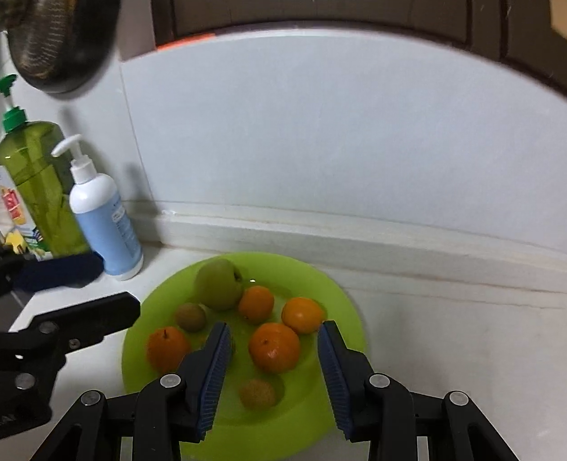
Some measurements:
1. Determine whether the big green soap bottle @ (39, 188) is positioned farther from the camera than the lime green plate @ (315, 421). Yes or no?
yes
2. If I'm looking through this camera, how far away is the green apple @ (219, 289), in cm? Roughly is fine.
about 24 centimeters
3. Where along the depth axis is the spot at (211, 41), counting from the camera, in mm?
about 206 millimeters
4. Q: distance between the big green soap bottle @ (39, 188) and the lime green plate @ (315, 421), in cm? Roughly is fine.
about 35 centimeters
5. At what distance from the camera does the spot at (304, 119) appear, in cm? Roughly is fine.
about 24 centimeters
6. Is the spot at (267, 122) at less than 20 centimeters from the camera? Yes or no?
no
